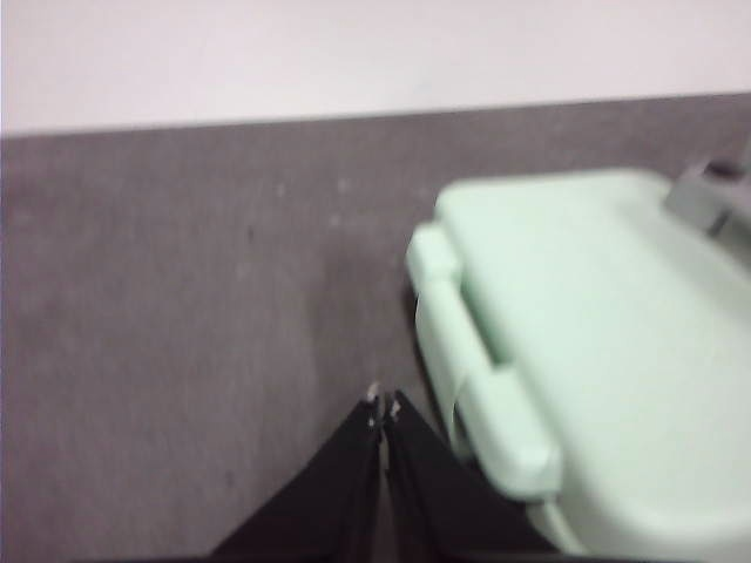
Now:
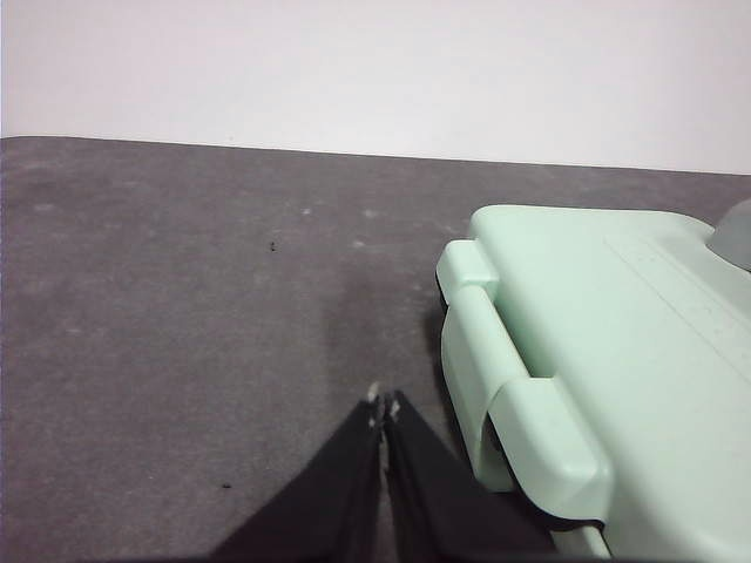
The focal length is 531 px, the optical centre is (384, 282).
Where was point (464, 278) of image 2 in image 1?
[430, 269]
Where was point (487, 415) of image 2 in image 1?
[456, 404]
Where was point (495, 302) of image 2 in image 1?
[461, 289]
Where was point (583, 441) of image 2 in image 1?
[536, 428]
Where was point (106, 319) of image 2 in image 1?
[100, 329]
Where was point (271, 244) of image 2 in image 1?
[249, 231]
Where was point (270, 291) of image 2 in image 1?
[253, 282]
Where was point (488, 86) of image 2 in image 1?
[452, 34]
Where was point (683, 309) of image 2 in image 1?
[632, 282]
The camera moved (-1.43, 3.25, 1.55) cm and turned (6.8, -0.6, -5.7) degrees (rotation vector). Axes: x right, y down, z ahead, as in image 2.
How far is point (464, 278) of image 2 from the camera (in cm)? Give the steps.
Match in image 1: (430, 269)
Lens distortion: small
Corrected for the turn = (430, 269) rotated by (-6.8, 0.6, 5.7) degrees = (434, 337)
Disparity in y = 337 − 278 = 59 px
Pixels from centre = 337 − 282 = 55 px
Depth = (focal length × move down − pixels from centre × move ahead) / disparity = (531 × 3.25 − 55 × 1.55) / 59 = (1725.75 − 85.25) / 59 = 1640.5 / 59 = 27.8 cm
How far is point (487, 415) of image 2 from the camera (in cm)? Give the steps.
Match in image 1: (456, 404)
Lens distortion: small
Corrected for the turn = (456, 404) rotated by (-6.8, 0.6, 5.7) degrees = (448, 480)
Disparity in y = 480 − 415 = 65 px
Pixels from centre = 480 − 282 = 198 px
Depth = (focal length × move down − pixels from centre × move ahead) / disparity = (531 × 3.25 − 198 × 1.55) / 65 = (1725.75 − 306.9) / 65 = 1418.85 / 65 = 21.8 cm
